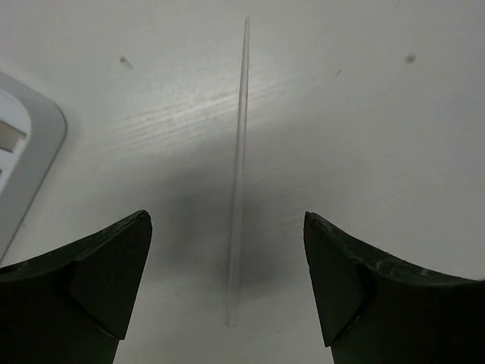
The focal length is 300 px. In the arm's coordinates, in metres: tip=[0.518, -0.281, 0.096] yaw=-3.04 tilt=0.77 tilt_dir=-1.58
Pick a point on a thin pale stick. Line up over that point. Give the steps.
Thin pale stick: pixel (239, 151)
Going straight down, the gripper lands at: (219, 195)
Error right in the image: about 0.015 m
Error up in the image: about 0.033 m
Image right, in the arm's axes = (cos(yaw), sin(yaw)) = (cos(-3.04), sin(-3.04)) = (-0.995, -0.101)
Image up, in the arm's axes = (-sin(yaw), cos(yaw)) = (0.101, -0.995)
Move = error right * image right + error up * image up = 0.015 * (-0.995, -0.101) + 0.033 * (0.101, -0.995) = (-0.012, -0.034) m
New position = tip + move = (0.518, -0.281) + (-0.012, -0.034) = (0.506, -0.315) m
Distance to move = sqrt((-0.012)^2 + (-0.034)^2) = 0.036 m
Already lined up (within 0.02 m)? 0.036 >= 0.02, so no
